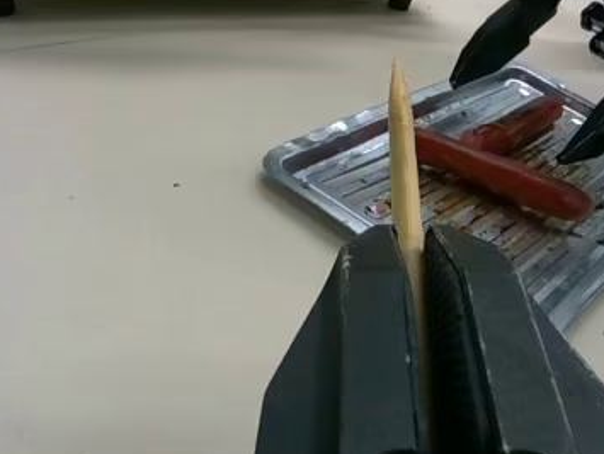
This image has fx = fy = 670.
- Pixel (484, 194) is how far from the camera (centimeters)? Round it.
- I'd say 30 cm.
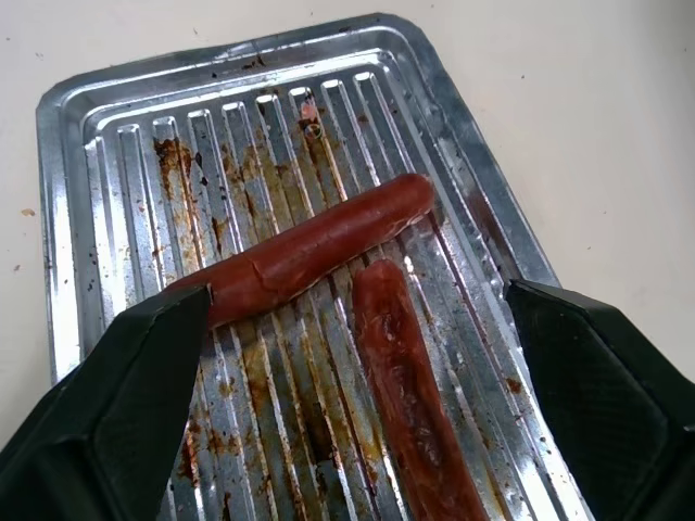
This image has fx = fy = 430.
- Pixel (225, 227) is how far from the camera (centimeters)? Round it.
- I'd say 15 cm.
